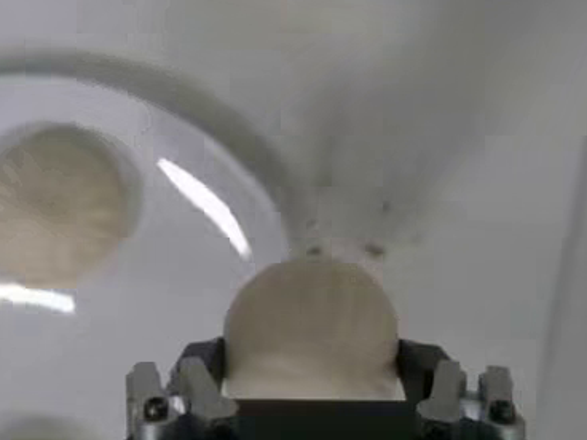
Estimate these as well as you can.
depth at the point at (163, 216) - 0.355 m
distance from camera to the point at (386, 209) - 0.408 m
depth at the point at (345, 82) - 0.395 m
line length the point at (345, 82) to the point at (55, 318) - 0.266 m
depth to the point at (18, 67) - 0.338 m
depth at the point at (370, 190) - 0.404 m
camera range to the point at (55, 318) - 0.346 m
